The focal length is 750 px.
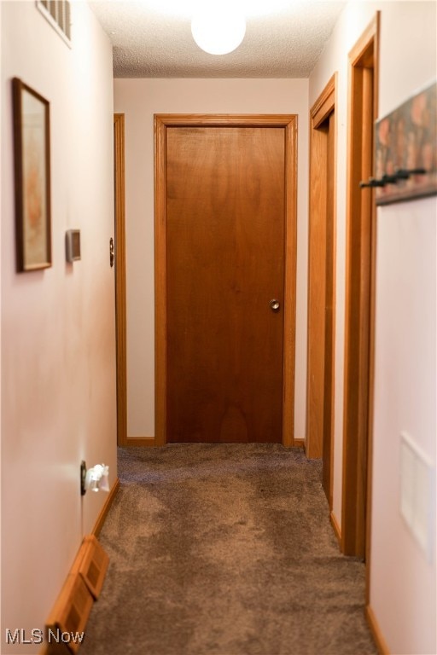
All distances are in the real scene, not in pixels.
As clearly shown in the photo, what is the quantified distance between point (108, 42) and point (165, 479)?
7.52ft

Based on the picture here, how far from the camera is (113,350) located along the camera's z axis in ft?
12.7

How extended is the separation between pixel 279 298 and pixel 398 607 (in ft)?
9.23

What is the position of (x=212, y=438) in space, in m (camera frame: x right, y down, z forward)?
(-0.04, 0.72, 4.89)

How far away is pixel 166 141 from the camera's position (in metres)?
4.66

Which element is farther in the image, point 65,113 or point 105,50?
point 105,50

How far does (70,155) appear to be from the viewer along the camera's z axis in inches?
108

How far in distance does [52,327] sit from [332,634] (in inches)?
53.9

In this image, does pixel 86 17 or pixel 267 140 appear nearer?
pixel 86 17

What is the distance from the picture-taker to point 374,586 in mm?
2484

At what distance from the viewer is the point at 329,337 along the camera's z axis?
11.7 feet

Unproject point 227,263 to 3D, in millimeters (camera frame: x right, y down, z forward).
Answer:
(57, -401, 4738)

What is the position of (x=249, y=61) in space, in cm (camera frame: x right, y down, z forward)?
(17, -146, 413)

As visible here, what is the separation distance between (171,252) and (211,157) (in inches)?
25.4

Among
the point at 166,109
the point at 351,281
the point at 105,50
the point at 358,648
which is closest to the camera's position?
the point at 358,648

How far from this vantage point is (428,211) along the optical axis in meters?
1.80

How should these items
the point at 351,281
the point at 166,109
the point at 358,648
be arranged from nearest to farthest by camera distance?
the point at 358,648
the point at 351,281
the point at 166,109

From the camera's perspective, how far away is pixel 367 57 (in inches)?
107

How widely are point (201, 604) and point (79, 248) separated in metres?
1.38

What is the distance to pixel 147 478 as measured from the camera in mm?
4148

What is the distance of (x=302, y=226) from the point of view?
468cm

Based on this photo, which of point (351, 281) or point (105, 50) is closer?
point (351, 281)

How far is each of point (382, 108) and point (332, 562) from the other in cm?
178
